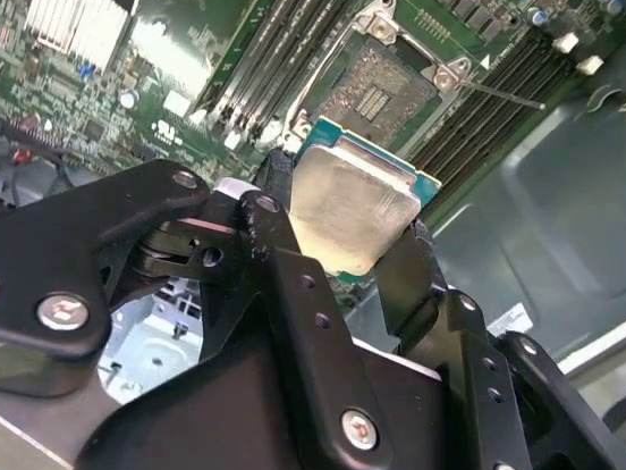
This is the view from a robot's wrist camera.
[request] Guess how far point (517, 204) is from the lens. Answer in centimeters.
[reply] 25.8cm, roughly.
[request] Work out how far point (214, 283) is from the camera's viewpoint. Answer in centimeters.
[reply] About 10.7cm.
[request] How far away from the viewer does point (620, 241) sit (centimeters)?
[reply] Estimated at 19.2cm.
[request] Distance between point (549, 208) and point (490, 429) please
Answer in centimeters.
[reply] They're about 19.4cm apart.
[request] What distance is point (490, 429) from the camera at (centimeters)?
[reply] About 7.5cm from the camera.
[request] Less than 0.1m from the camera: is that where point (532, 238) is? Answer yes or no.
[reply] no
